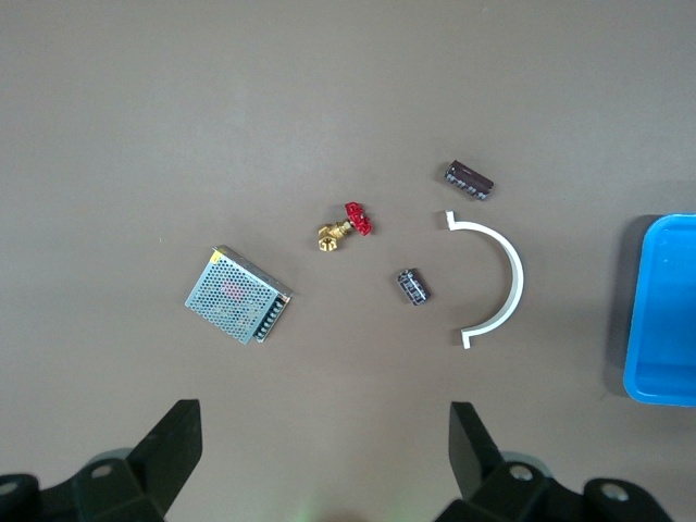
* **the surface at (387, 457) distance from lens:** 26.2 inches.
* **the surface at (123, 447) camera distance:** 27.9 inches.
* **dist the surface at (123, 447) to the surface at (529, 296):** 27.6 inches.
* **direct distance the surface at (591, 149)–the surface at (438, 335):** 12.9 inches.
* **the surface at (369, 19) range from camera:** 21.9 inches.
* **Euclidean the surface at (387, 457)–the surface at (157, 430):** 24.0 inches.
